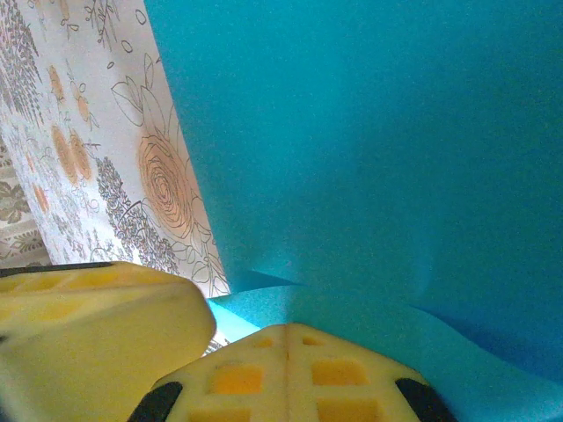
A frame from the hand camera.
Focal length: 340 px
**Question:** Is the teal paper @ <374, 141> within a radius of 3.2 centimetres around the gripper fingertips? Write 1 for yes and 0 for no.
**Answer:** 0

